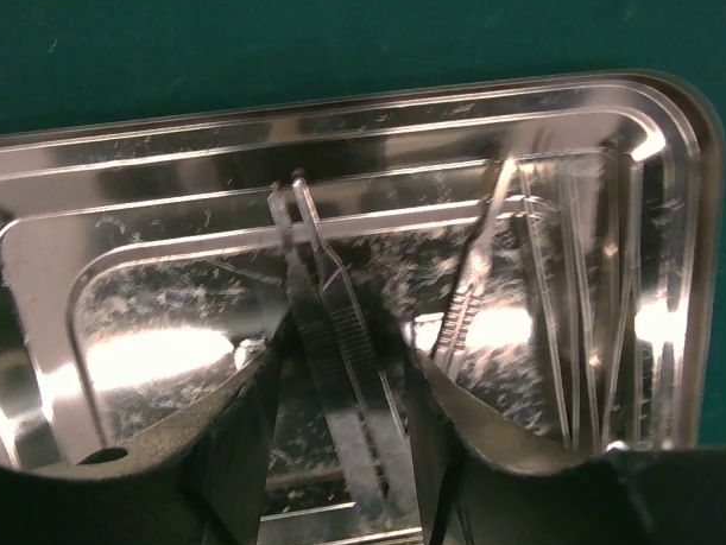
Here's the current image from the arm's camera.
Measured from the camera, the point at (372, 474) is 17.0 cm away.
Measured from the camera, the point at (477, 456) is 6.6 cm away.
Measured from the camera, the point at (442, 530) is 8.1 cm away.
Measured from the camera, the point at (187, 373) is 15.4 cm away.
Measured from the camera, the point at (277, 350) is 14.9 cm away.
